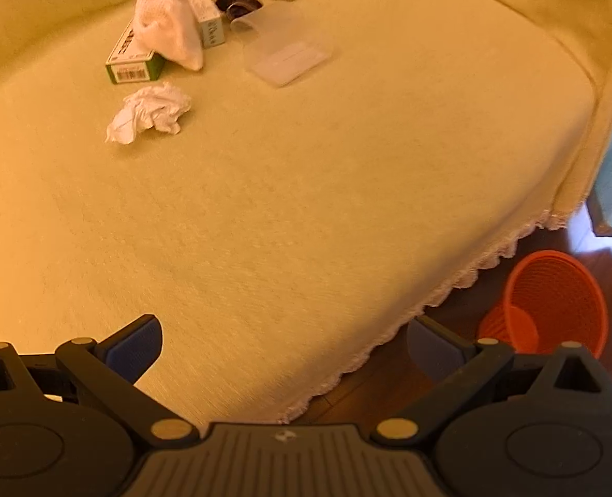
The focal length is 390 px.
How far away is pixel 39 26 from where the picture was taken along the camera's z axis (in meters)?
0.379

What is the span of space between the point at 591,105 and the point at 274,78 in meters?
0.428

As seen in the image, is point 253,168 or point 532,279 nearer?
point 253,168

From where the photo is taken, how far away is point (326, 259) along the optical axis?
0.938ft

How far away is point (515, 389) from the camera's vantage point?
0.087 m

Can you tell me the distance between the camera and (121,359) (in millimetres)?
104

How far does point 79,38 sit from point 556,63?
0.648 metres

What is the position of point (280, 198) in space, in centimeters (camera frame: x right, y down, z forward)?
(-2.0, -3.8, 30.4)

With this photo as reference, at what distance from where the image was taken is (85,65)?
0.383 meters

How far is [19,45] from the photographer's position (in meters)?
0.380

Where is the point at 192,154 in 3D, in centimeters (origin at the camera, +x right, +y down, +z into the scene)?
(-9.7, -8.0, 32.1)

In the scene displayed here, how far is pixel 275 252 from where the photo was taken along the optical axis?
0.287 m

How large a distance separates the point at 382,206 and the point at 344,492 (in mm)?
270

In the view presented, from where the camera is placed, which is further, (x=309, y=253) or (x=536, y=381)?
(x=309, y=253)

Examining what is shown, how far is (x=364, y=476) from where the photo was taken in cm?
5.3

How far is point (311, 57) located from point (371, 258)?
226 millimetres

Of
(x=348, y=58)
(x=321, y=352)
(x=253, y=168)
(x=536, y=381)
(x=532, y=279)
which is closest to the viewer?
(x=536, y=381)

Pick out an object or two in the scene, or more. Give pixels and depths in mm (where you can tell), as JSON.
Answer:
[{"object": "white cloth", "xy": [172, 23], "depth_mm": 316}, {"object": "clear plastic case", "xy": [288, 59]}, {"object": "sofa", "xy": [295, 206], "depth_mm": 302}, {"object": "crumpled tissue", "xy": [151, 114], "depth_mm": 312}, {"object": "green box", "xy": [134, 59], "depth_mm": 336}]
